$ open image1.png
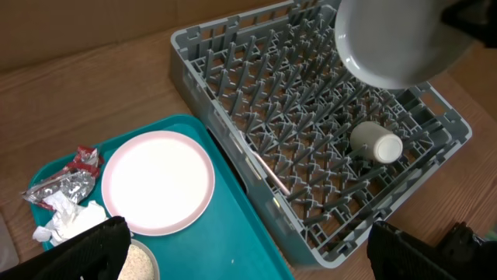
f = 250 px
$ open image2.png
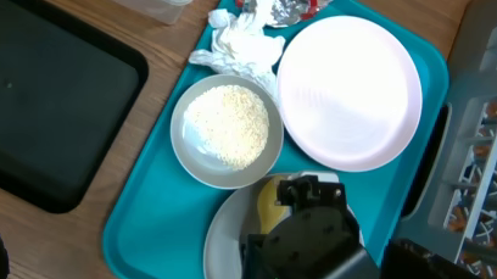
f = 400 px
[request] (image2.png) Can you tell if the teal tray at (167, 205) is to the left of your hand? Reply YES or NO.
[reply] YES.
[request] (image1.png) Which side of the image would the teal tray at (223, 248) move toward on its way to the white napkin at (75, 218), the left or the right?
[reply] Left.
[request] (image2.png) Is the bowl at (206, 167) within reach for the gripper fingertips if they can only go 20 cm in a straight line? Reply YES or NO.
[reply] NO.
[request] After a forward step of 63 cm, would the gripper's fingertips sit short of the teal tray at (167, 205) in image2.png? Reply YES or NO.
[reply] NO.
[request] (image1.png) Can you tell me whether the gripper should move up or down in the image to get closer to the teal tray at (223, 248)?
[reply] Down.
